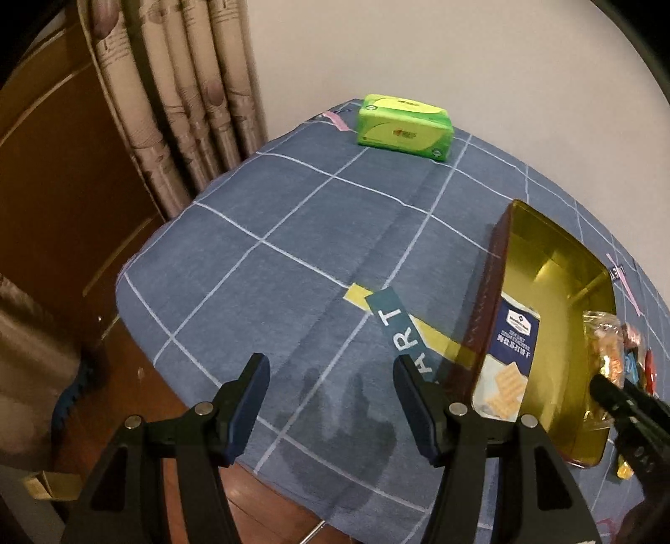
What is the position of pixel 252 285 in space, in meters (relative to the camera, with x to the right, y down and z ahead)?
(-0.068, -0.003, 0.217)

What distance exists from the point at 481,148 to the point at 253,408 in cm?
49.9

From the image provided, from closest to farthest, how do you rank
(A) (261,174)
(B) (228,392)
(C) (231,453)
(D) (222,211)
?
(C) (231,453) < (B) (228,392) < (D) (222,211) < (A) (261,174)

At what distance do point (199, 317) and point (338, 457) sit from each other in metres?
0.158

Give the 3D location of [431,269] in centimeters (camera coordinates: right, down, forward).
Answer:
(9.3, -1.7, 22.3)

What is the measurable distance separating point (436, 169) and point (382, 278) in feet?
0.664

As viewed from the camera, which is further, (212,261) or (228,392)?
(212,261)

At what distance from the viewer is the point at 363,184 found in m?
0.283

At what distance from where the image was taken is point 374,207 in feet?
0.862

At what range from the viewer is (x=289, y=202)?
0.269 m

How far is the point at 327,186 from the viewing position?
0.283 meters

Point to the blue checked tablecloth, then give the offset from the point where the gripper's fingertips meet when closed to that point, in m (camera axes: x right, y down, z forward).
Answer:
(267, 260), offset (-0.057, -0.060, 0.099)

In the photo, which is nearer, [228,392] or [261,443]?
[228,392]

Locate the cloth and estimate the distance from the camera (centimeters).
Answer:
(402, 334), 19.3 centimeters

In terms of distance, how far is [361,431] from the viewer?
158mm

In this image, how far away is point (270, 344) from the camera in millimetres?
190

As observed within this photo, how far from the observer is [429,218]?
0.255 m

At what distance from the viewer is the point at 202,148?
584mm

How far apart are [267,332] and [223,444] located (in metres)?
0.135
